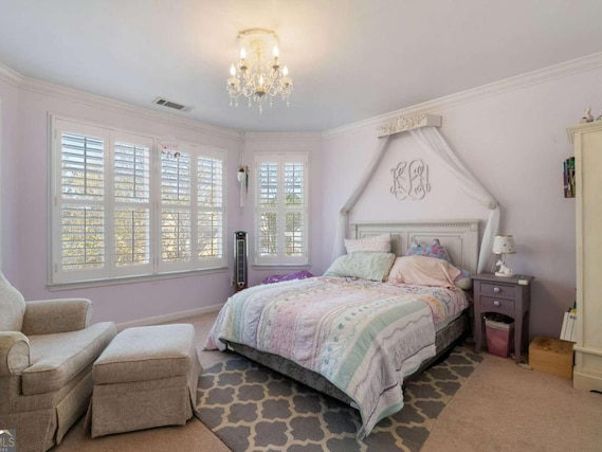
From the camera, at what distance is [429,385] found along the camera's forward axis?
7.99 ft

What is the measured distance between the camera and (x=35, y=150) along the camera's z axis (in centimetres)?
304

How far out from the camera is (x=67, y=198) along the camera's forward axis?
322 cm

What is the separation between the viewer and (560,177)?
3.00 m

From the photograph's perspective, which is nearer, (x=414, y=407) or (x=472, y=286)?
(x=414, y=407)

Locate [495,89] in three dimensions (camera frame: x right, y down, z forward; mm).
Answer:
(2062, -1453, 3309)

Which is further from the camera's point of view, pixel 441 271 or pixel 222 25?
pixel 441 271

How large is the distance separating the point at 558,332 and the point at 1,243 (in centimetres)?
541

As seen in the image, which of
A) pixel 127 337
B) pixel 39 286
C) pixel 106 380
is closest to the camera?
pixel 106 380

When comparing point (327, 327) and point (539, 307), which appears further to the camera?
point (539, 307)

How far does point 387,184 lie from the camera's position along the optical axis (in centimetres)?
423

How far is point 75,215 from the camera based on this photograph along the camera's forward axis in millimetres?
3269

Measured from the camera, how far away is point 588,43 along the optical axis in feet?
8.60

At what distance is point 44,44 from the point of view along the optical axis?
2423 millimetres

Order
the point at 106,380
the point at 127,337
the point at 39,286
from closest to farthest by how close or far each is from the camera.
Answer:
the point at 106,380
the point at 127,337
the point at 39,286

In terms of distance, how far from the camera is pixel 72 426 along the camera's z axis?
6.05 feet

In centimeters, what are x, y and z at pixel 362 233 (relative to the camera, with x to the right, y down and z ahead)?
(89, 11, 446)

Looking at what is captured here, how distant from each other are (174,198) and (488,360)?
403cm

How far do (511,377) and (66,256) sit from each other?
177 inches

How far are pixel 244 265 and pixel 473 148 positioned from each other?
10.9 ft

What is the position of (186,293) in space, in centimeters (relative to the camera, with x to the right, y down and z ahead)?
(-163, 96, 419)

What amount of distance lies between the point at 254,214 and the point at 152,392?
322 cm

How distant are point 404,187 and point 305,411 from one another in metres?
2.98
